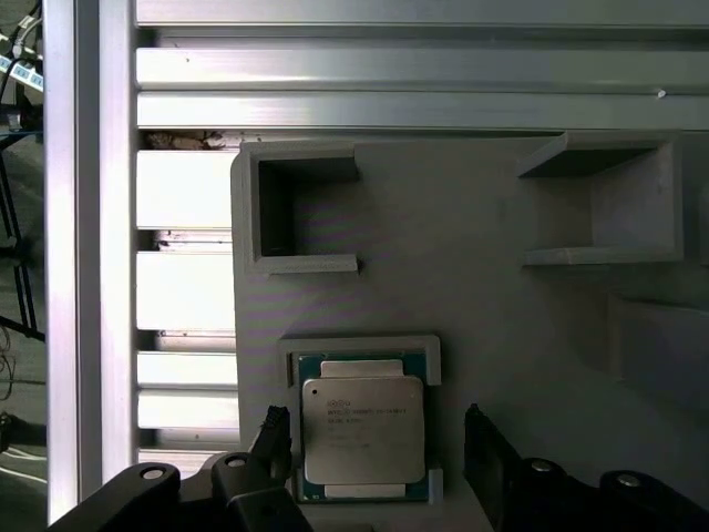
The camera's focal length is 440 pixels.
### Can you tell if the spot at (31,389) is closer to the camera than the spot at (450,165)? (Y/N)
N

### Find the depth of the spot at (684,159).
16.2 centimetres

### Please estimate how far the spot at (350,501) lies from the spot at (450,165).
12.9 centimetres

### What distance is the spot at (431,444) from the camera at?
16.5 centimetres

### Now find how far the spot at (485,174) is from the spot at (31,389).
123.9 centimetres

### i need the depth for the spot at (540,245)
16.3 centimetres

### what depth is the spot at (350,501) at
15.9 centimetres

